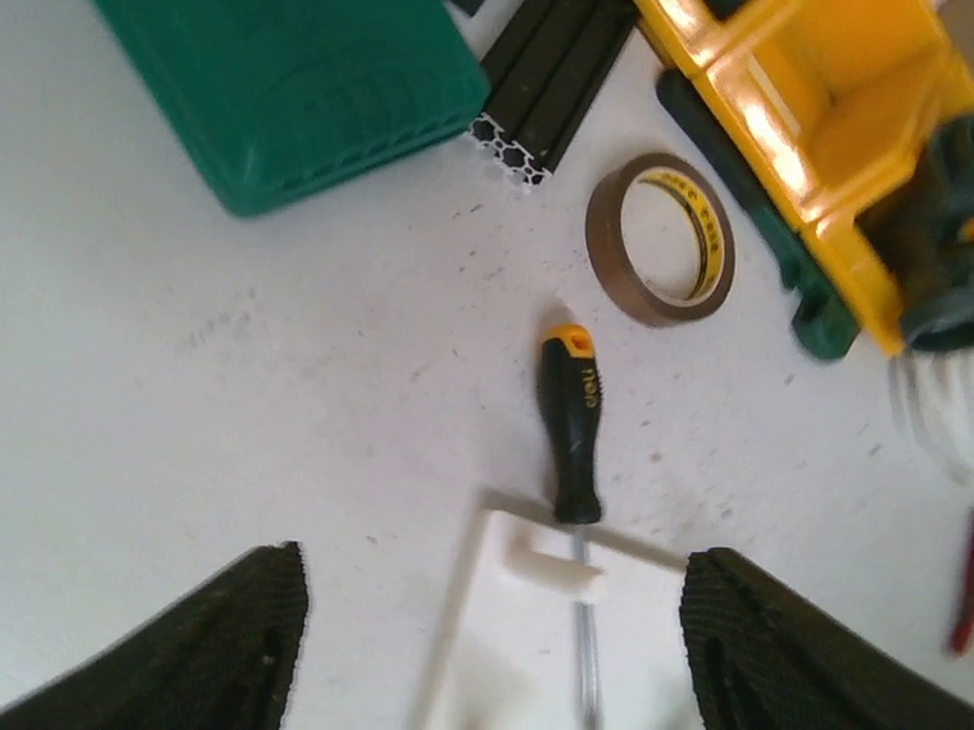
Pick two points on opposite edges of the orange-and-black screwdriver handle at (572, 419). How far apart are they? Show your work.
Real size ≈ 9.4 cm
Edges: (562, 326), (584, 524)
Size in the image = √((584 − 562)² + (524 − 326)²) = 199 px
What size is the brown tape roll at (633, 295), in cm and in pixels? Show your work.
Real size ≈ 9.4 cm
Edges: (622, 167), (698, 318)
Size in the image = √((698 − 622)² + (318 − 167)²) = 169 px
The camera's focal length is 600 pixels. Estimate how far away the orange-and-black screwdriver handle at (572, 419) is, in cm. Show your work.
Depth = focal length × real size / size in the image = 600 × 9.4 / 199 = 28.3 cm
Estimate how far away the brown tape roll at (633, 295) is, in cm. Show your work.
Depth = focal length × real size / size in the image = 600 × 9.4 / 169 = 33.4 cm
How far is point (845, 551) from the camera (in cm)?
41.1
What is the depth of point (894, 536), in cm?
44.1
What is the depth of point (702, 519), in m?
0.346
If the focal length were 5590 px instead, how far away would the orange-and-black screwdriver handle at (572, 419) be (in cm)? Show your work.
Depth = focal length × real size / size in the image = 5590 × 9.4 / 199 = 264.1 cm
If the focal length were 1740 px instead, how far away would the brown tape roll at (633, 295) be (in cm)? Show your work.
Depth = focal length × real size / size in the image = 1740 × 9.4 / 169 = 96.8 cm
